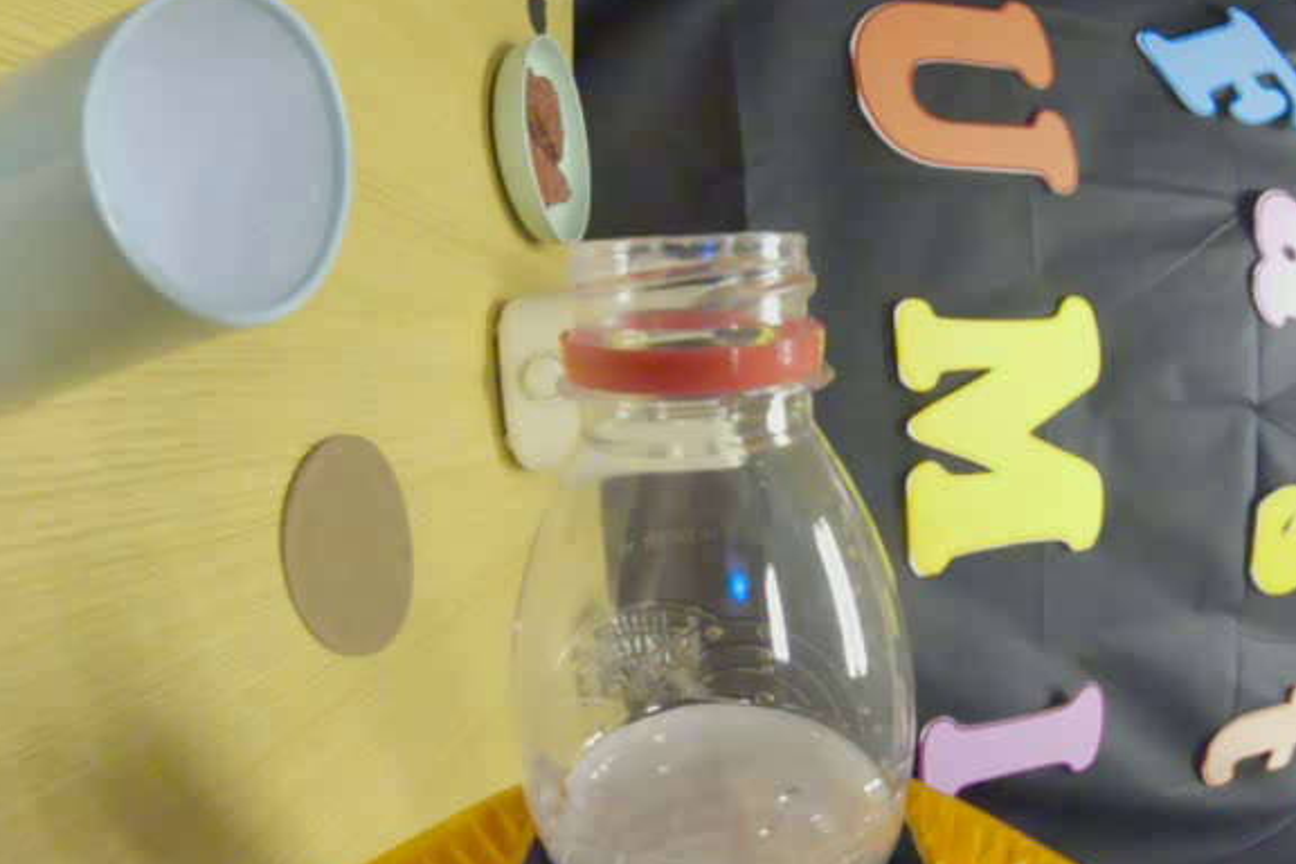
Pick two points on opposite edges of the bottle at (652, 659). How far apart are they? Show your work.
Real size ≈ 5.1 cm
Opposite edges: (516, 670), (902, 641)
Apparent size = √((902 − 516)² + (670 − 641)²) = 387 px
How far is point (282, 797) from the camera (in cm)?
20.7
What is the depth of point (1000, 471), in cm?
87.2
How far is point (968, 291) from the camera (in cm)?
83.7
